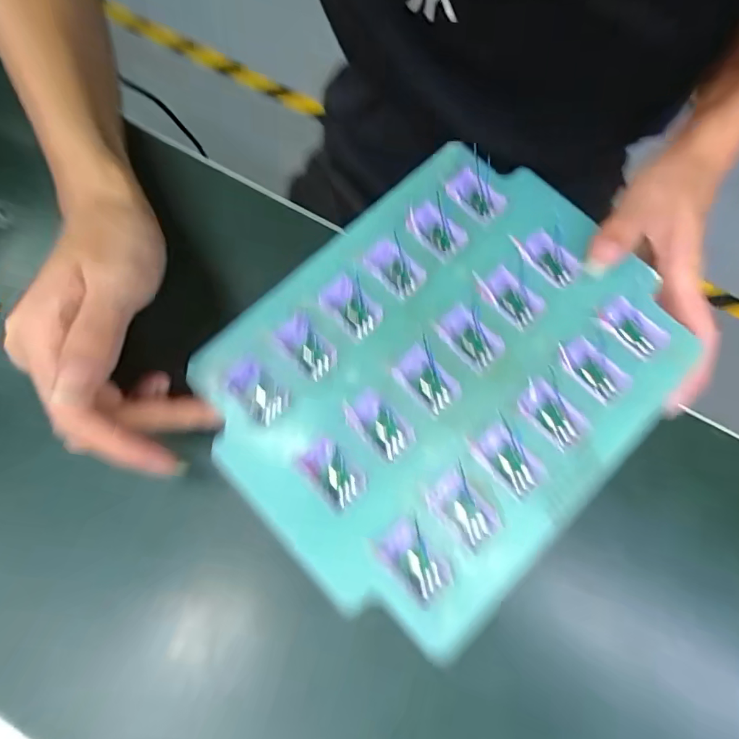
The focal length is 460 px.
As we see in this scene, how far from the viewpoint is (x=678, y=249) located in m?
0.250

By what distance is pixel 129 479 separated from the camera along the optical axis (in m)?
0.398

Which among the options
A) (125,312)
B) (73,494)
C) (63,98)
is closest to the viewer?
(125,312)

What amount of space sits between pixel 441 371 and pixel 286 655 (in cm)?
43.0

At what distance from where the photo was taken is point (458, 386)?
0.228 meters

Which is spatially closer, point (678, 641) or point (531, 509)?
point (531, 509)

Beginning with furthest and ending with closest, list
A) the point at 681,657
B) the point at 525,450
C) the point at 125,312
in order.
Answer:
the point at 681,657 > the point at 525,450 > the point at 125,312

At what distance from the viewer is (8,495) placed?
12.29 inches

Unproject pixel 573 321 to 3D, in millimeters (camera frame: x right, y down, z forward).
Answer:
(106, -25, 233)

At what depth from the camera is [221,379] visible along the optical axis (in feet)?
0.767

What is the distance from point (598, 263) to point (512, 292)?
0.045 metres

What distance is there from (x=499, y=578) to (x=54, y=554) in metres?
0.325

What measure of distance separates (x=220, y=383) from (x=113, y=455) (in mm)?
56

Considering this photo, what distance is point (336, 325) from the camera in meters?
0.239

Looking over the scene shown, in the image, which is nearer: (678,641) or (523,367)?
(523,367)

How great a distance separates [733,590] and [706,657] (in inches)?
3.64

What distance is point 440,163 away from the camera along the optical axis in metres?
0.259

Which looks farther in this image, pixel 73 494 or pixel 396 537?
pixel 73 494

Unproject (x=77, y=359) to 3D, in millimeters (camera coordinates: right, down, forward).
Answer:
(-110, -4, 179)

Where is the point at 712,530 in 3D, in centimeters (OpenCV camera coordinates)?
(48.1, 22.5, 62.6)

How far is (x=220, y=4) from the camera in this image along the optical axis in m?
0.792

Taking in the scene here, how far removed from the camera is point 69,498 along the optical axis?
0.354 m

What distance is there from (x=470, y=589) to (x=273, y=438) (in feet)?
0.376
